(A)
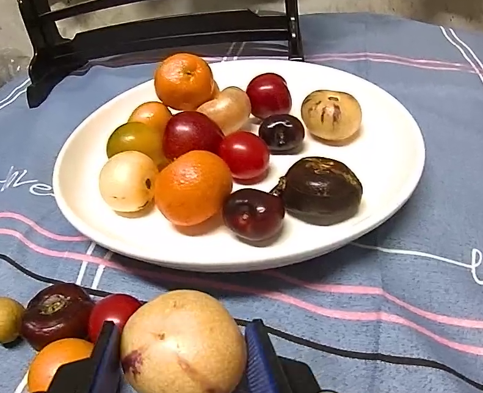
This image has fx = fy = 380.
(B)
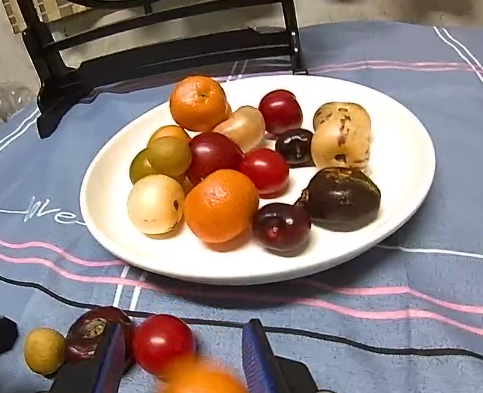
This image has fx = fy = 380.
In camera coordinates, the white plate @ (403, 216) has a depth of 18.0 centimeters.
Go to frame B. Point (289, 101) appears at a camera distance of 30.0 centimeters.
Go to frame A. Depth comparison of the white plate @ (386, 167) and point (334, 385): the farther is the white plate @ (386, 167).
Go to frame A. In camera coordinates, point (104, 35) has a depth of 44.7 centimeters.
